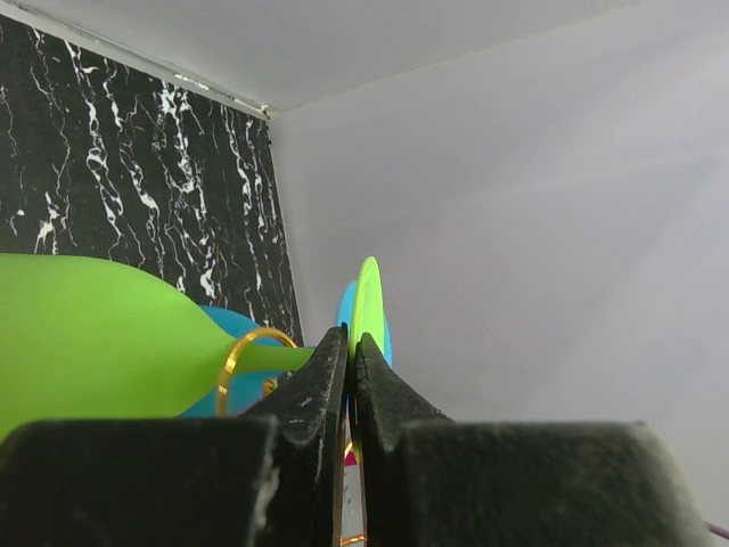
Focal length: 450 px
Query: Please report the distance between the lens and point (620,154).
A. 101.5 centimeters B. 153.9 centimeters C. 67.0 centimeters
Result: C
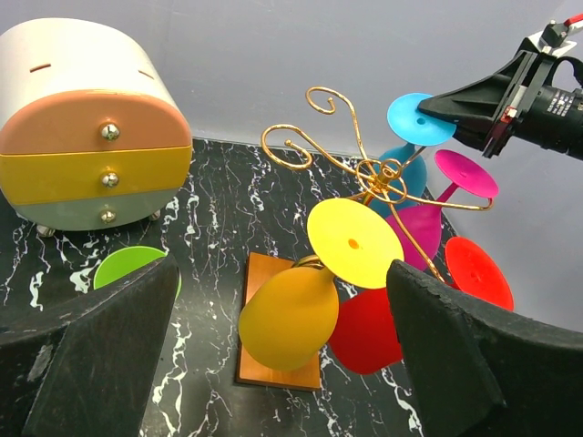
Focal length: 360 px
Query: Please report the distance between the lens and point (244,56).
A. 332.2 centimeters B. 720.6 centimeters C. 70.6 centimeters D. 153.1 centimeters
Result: C
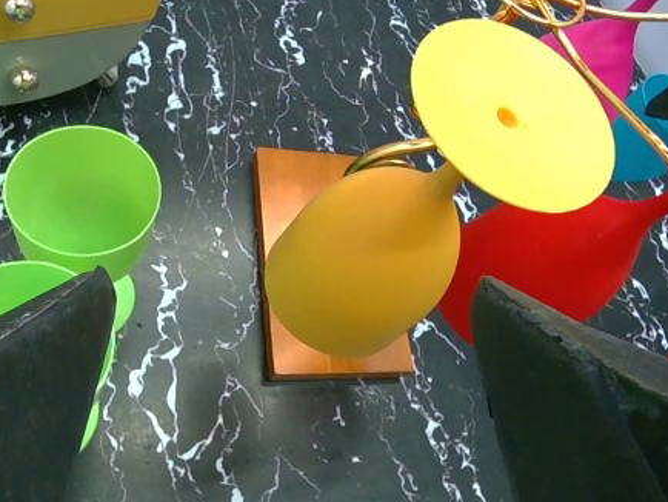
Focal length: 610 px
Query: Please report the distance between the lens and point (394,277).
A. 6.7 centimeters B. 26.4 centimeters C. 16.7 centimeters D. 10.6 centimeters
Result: B
